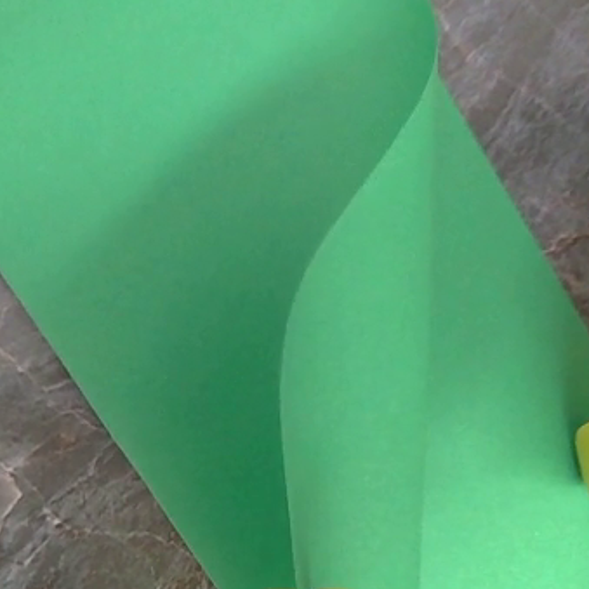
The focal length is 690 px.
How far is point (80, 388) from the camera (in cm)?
11.9
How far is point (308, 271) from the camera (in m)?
0.131
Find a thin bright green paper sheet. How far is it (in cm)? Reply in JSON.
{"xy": [223, 176], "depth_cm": 12.8}
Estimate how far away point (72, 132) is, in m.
0.121
